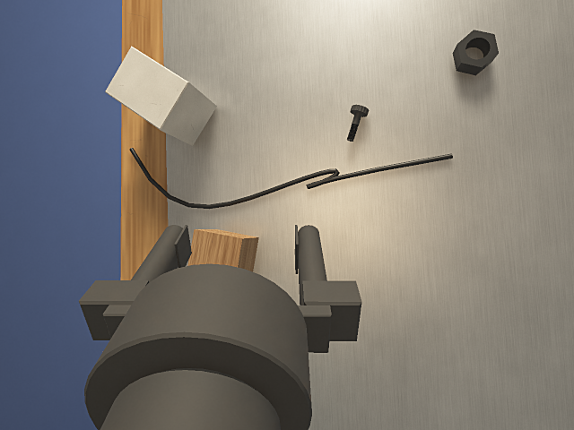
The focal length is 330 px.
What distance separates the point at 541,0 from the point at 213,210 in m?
0.306

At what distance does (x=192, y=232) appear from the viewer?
0.305 m

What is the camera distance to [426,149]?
0.861 feet

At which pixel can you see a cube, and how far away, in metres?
(223, 248), 0.253 metres

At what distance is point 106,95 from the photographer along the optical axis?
3.766ft

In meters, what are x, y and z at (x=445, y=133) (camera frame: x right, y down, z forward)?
(0.124, -0.064, 0.260)

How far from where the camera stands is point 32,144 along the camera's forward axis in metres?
1.210

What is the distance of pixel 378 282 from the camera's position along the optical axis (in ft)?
0.873

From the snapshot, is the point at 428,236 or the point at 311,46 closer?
the point at 428,236

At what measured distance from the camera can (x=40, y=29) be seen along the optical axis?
1.225 metres

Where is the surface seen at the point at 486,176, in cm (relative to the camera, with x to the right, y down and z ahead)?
(15.2, -2.9, 25.2)

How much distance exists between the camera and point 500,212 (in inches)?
9.79

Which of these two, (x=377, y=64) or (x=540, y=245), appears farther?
(x=377, y=64)

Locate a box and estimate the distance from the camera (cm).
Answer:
(160, 97), 25.9 cm

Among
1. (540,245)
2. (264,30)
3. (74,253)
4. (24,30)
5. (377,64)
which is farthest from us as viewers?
(24,30)

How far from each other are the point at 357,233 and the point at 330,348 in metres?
0.097

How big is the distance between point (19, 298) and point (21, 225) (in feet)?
0.870

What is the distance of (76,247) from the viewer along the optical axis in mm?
1148

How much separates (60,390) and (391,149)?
4.559ft

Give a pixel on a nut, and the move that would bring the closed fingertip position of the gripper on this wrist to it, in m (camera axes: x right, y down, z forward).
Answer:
[477,42], offset (0.171, -0.145, 0.057)

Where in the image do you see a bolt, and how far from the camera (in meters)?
[356, 120], 0.266 meters
